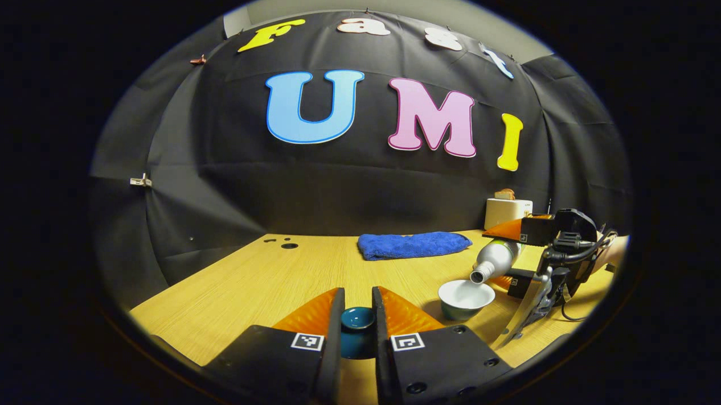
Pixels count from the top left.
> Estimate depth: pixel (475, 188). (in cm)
65.4
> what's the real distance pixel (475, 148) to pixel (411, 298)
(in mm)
670
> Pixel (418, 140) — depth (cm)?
57.6
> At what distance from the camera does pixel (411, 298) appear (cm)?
25.8
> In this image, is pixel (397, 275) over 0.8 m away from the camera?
no
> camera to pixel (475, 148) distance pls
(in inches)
23.8
